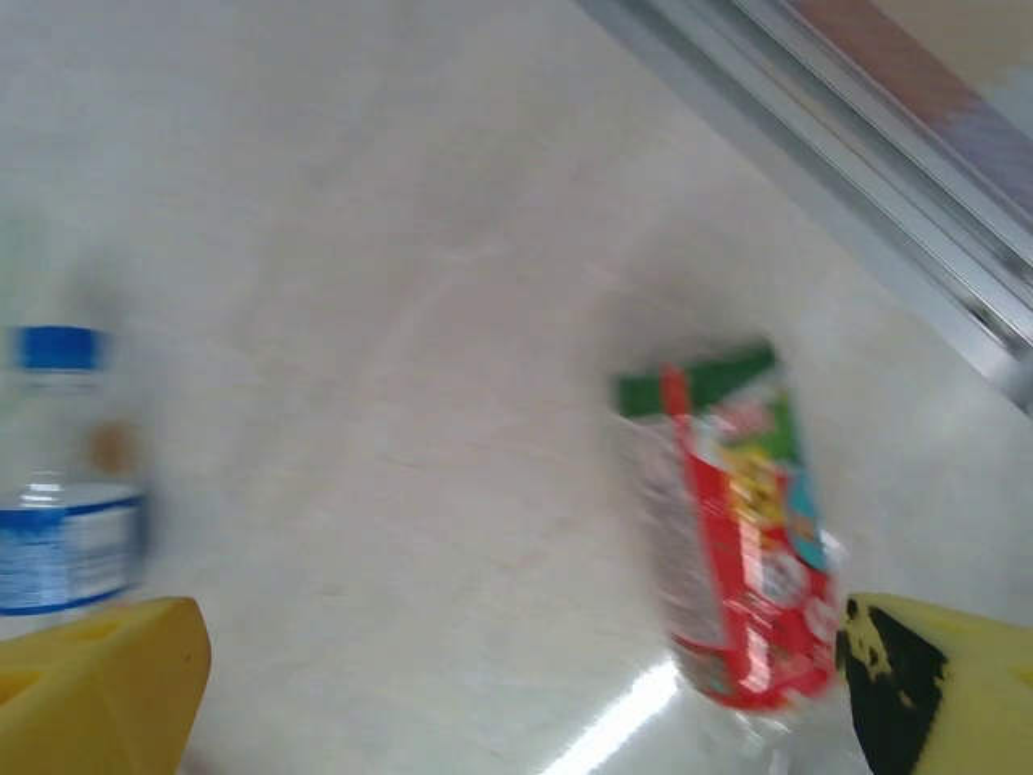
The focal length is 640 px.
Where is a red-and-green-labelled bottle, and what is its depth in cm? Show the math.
Position in the image: (728, 549)
Opposite edges: (693, 364), (777, 707)
Size in the image = √((777 - 693)² + (707 - 364)²) = 353 px
Actual size ≈ 11.7 cm
Depth = focal length × actual size / size in the image = 640 × 11.7 / 353 = 21.2 cm
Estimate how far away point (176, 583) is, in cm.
29.6
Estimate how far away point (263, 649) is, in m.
0.291
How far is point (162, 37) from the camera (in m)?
0.287
